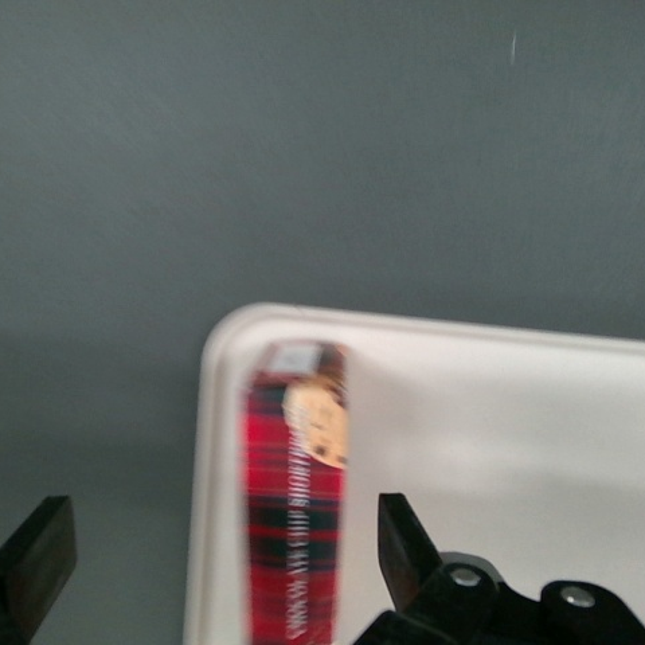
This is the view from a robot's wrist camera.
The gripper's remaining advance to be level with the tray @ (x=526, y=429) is 0.07 m.
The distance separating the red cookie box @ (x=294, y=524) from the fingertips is 0.03 m.
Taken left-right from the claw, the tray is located 0.13 m right.
